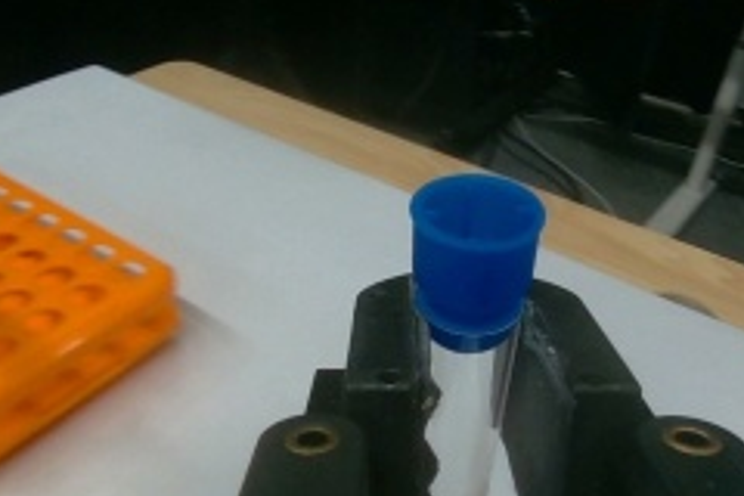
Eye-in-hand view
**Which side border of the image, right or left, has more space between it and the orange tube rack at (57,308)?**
Right.

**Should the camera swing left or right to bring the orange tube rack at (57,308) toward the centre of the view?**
Left.

